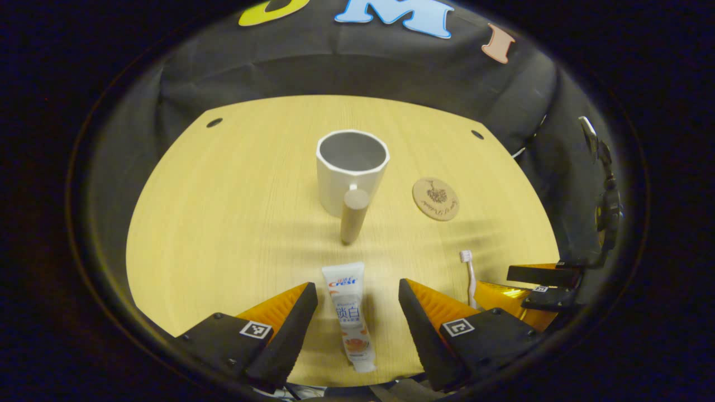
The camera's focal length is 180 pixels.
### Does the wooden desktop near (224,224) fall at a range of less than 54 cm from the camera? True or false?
True

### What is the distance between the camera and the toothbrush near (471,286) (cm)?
20.7 cm from the camera.

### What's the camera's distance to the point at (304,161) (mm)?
It's 319 mm away.

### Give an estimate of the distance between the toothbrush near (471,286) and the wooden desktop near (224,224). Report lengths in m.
About 0.400 m, straight-line.

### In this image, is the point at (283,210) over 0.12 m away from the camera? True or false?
True

